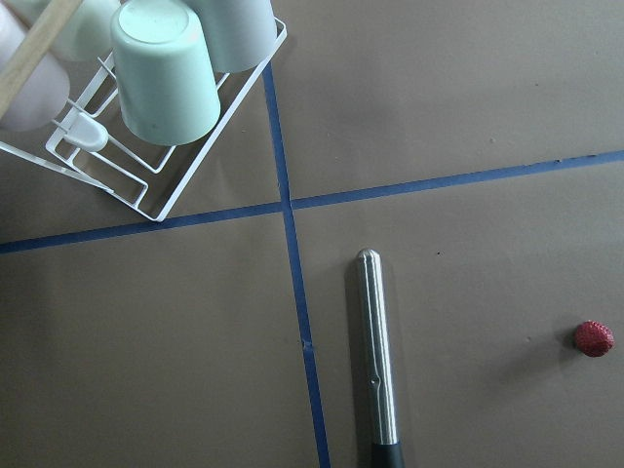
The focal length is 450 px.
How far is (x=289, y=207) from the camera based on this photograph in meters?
0.433

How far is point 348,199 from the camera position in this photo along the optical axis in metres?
0.433

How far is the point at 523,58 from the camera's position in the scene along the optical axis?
44.1cm

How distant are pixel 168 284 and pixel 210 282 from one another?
0.040 meters

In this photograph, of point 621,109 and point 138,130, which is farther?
point 621,109

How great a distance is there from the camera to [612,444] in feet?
1.359

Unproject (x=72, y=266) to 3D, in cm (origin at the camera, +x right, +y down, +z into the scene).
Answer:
(-22.7, 2.8, 43.0)

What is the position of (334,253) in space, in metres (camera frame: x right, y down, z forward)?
(0.021, 0.016, 0.429)

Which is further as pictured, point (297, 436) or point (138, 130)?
point (297, 436)

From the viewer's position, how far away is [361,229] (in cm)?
43.1

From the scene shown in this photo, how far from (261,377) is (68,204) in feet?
0.812

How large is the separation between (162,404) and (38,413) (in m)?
0.116

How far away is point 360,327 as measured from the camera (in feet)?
1.391

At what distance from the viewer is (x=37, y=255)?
430 mm

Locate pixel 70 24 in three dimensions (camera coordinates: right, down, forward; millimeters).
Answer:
(-179, -157, 335)

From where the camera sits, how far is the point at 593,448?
16.31 inches

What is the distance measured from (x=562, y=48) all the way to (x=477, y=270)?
23.4 centimetres

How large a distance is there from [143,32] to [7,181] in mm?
255

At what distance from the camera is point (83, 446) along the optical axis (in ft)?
1.370

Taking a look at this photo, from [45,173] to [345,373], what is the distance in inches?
13.59
